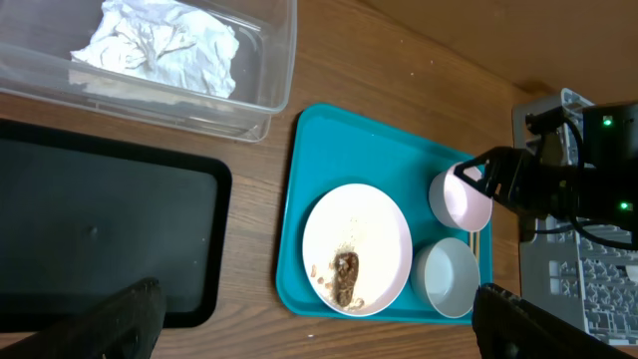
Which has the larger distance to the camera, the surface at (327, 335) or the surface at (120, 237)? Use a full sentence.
Between the surface at (327, 335) and the surface at (120, 237), the object deeper in the scene is the surface at (327, 335).
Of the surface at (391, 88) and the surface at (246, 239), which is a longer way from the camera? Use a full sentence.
Of the surface at (391, 88) and the surface at (246, 239), the one farther from the camera is the surface at (391, 88).
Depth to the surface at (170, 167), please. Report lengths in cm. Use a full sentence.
From the viewpoint of this photo, the surface at (170, 167) is 39.0cm away.
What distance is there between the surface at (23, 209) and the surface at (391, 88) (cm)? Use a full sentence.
The distance of the surface at (23, 209) from the surface at (391, 88) is about 53.8cm.
